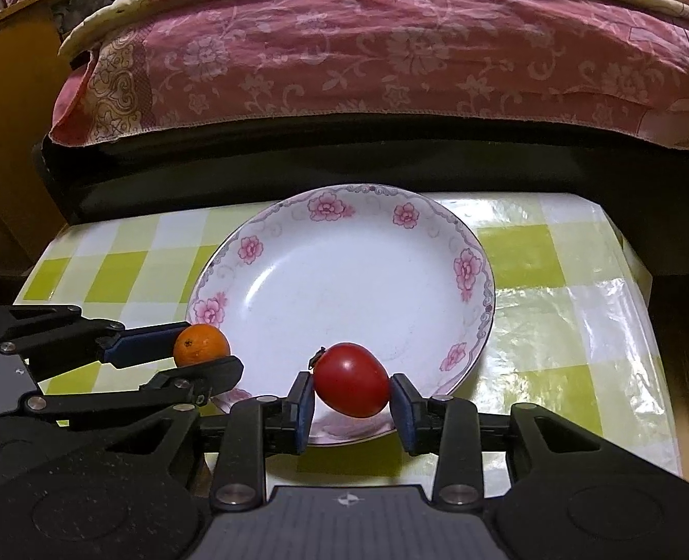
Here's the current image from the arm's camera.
the tomato at pixel [351, 380] distance from viewpoint ... 13.4 cm
camera depth of the spot at pixel [515, 439] ... 7.7 cm
distance from camera to the spot at pixel [379, 132] ... 28.0 cm
